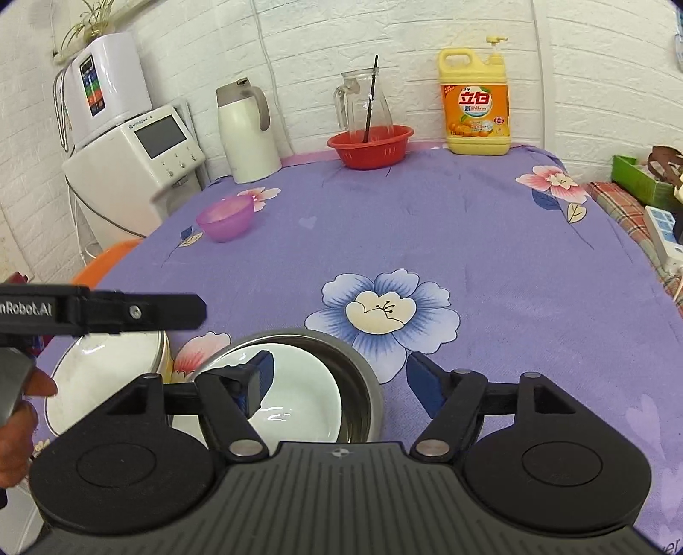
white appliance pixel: column 136, row 157
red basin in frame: Y
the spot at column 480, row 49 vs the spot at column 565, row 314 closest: the spot at column 565, row 314
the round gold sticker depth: round gold sticker not visible
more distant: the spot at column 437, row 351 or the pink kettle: pink kettle not found
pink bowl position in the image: column 224, row 220
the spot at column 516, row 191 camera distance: 43 cm
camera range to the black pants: not found
